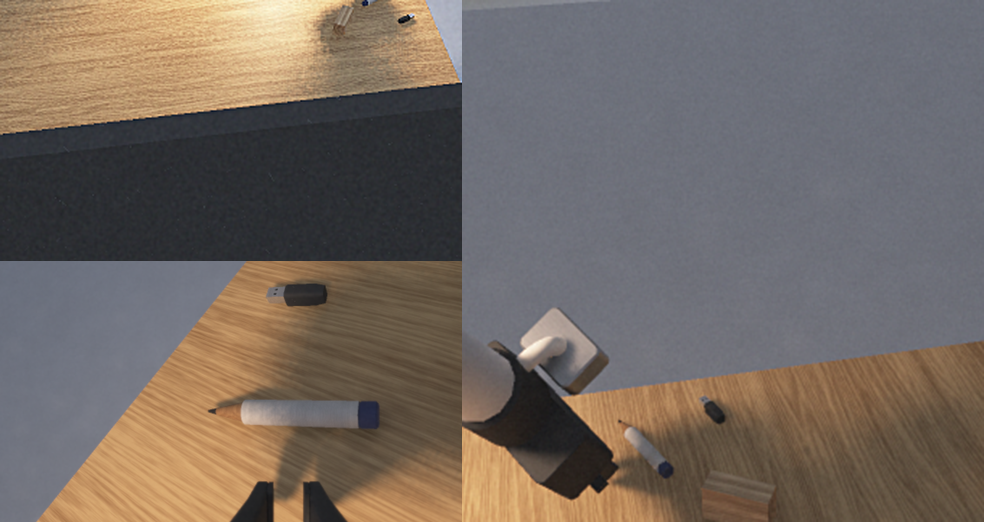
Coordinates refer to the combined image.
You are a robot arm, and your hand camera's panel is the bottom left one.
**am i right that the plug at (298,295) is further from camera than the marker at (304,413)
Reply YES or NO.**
YES.

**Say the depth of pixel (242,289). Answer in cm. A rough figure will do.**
Roughly 26cm.

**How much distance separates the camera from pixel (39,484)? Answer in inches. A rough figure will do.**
Roughly 52in.

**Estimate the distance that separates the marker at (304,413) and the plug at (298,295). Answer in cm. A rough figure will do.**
Roughly 8cm.

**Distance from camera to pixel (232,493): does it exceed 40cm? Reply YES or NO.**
NO.

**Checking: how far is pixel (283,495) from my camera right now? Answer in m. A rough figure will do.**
Roughly 0.18m.

